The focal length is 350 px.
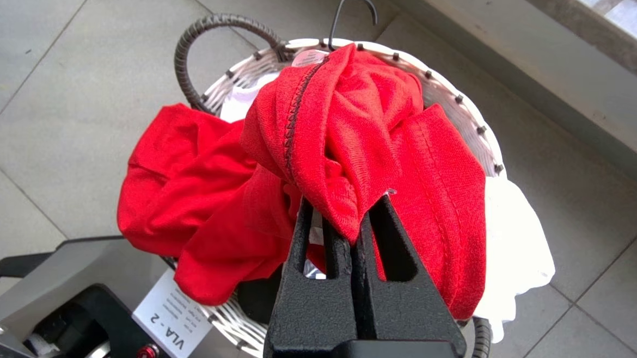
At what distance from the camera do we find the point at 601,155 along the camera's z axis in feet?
2.046

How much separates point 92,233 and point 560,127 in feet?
3.286

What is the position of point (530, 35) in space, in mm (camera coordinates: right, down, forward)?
(304, -205, 516)

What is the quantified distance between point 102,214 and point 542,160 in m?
0.934

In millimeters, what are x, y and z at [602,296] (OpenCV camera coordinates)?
(492, 204, 620)

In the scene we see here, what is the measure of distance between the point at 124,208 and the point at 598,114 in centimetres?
67.9

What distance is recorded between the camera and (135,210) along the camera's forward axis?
386 millimetres

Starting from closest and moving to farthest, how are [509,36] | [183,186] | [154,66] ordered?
[183,186] → [509,36] → [154,66]

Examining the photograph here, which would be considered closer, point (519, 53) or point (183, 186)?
point (183, 186)

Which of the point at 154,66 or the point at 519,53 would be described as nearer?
the point at 519,53

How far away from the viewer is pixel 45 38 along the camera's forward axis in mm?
862

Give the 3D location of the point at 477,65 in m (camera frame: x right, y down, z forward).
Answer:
(0.299, -0.213, 0.675)

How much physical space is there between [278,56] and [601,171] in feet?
1.947

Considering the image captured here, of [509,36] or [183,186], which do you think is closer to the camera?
[183,186]

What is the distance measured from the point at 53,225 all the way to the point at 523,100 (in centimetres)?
106.8

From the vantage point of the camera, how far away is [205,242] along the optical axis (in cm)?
37.0

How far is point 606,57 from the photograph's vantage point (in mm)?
448

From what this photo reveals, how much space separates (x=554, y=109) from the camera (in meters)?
0.618

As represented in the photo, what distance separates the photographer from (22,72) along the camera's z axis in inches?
34.40

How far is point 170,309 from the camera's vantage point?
1.639 feet

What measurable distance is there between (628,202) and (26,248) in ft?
4.219

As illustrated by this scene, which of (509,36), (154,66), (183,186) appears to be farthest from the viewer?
(154,66)

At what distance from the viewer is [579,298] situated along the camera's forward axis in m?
0.626
